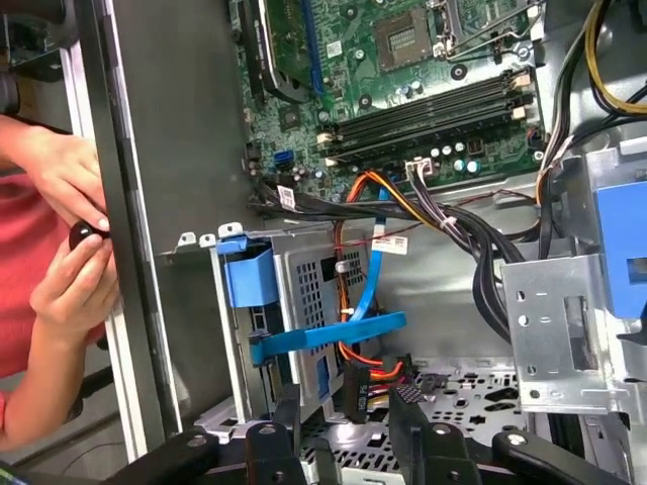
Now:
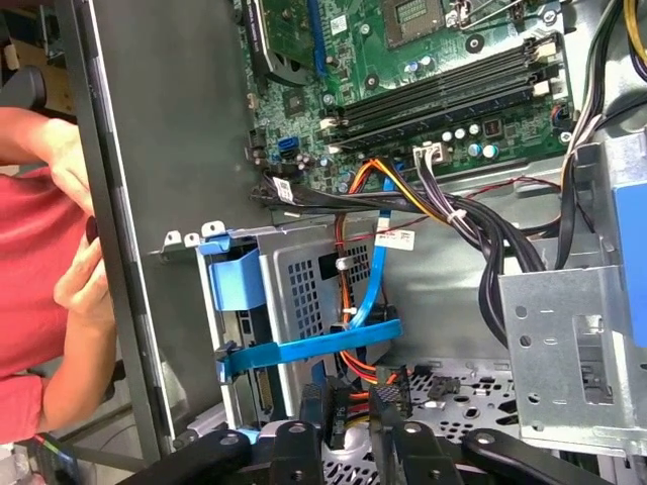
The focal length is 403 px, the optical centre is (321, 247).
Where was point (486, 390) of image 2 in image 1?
[471, 384]
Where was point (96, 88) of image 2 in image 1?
[115, 96]
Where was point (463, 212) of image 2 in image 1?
[454, 219]
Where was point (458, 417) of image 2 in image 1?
[449, 407]
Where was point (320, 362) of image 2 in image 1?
[323, 358]
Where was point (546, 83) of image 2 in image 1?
[522, 108]
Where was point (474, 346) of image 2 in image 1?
[456, 345]
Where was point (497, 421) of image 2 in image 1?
[485, 409]
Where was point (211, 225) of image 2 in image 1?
[229, 226]
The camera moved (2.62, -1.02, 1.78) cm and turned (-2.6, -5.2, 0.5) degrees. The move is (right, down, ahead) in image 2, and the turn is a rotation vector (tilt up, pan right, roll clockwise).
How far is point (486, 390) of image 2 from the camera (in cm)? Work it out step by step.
Same point in image 1: (471, 384)
Lens distortion: small
Corrected for the turn = (471, 384) rotated by (2.6, 5.2, -0.5) degrees = (513, 367)
Disparity in x = 513 − 486 = 27 px
Pixels from centre = 513 − 321 = 192 px
Depth = (focal length × move right − pixels from centre × move ahead) / disparity = (403 × 2.62 − 192 × 1.78) / 27 = (1055.86 − 341.76) / 27 = 714.1 / 27 = 26.4 cm
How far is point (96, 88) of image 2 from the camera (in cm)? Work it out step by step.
Same point in image 1: (115, 96)
Lens distortion: small
Corrected for the turn = (115, 96) rotated by (2.6, 5.2, -0.5) degrees = (155, 83)
Disparity in x = 155 − 96 = 59 px
Pixels from centre = 155 − 321 = -166 px
Depth = (focal length × move right − pixels from centre × move ahead) / disparity = (403 × 2.62 − (-166) × 1.78) / 59 = (1055.86 − (-295.48)) / 59 = 1351.34 / 59 = 22.9 cm
